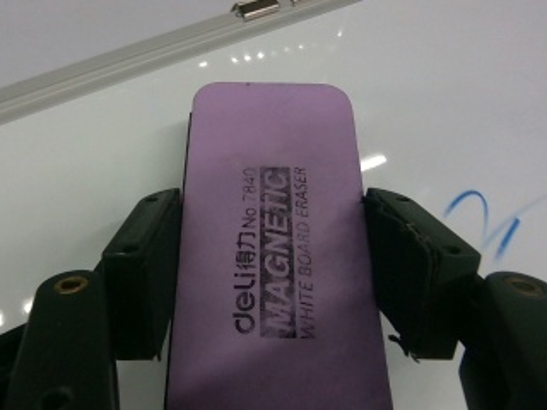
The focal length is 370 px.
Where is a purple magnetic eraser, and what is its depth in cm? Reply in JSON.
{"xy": [276, 347], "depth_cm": 7.5}
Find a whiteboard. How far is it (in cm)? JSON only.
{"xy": [465, 76], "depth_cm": 15.5}
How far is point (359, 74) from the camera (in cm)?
15.5
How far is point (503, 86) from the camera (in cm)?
15.2
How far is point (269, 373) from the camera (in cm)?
7.3
